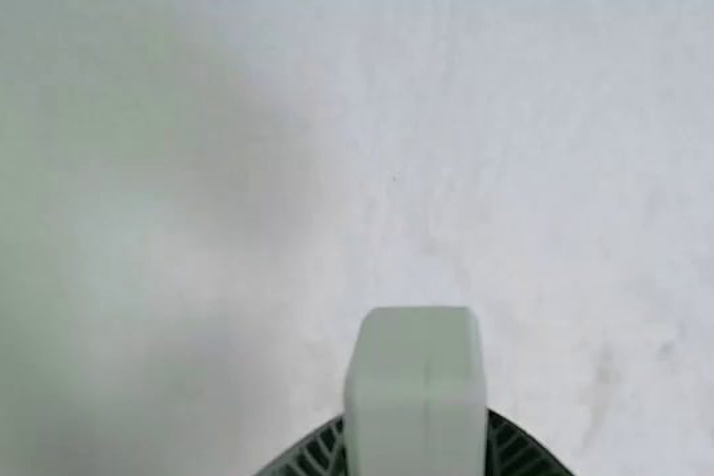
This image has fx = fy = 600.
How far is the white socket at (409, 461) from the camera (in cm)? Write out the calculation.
Actual size ~ 2.3 cm
Edge pixels: (346, 461), (485, 461)
Size in pixels = 485 - 346 = 139 px
Depth = focal length * actual size / size in pixels = 600 * 2.3 / 139 = 9.9 cm
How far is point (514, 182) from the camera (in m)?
0.168
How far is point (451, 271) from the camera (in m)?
0.180
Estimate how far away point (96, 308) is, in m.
0.189
